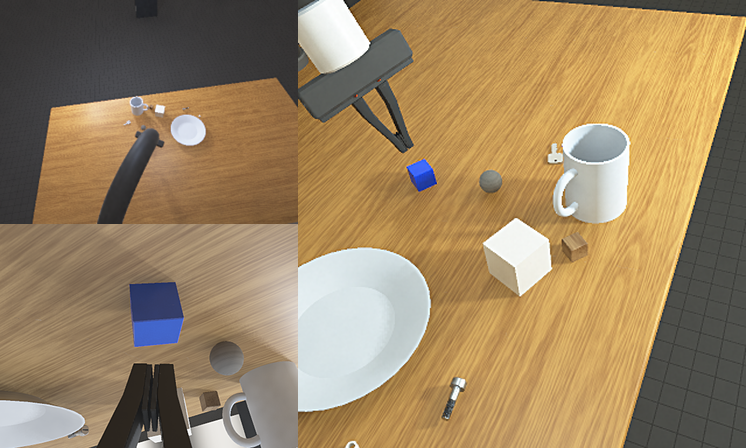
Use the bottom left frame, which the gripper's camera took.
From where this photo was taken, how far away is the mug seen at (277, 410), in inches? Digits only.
10.4
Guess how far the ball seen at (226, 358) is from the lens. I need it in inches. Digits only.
8.0
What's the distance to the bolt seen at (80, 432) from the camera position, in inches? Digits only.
15.7
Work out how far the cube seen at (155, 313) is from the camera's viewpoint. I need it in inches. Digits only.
5.3
